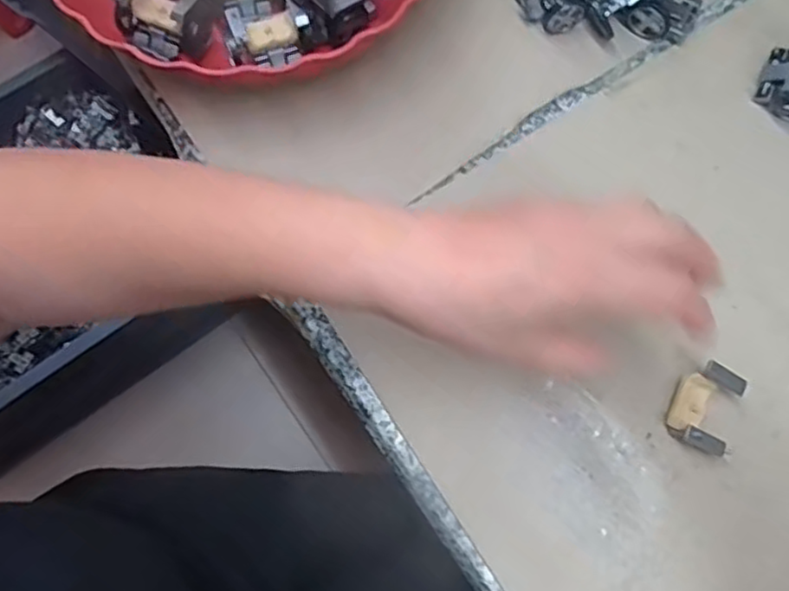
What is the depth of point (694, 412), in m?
0.332
